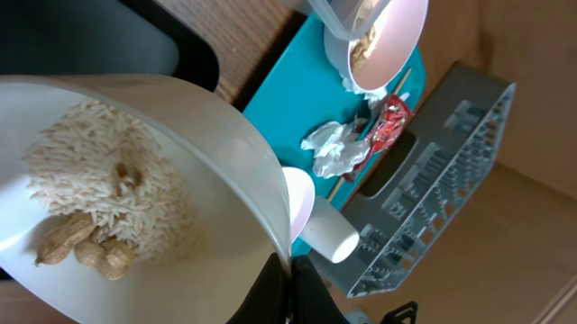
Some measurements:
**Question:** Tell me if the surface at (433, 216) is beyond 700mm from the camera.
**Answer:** yes

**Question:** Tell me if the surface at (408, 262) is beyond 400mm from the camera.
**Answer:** yes

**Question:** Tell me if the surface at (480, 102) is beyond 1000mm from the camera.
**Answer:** no

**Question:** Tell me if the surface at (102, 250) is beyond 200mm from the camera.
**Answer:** no

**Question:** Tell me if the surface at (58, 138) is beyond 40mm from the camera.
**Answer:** yes

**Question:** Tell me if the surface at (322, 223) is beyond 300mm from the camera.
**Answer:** yes

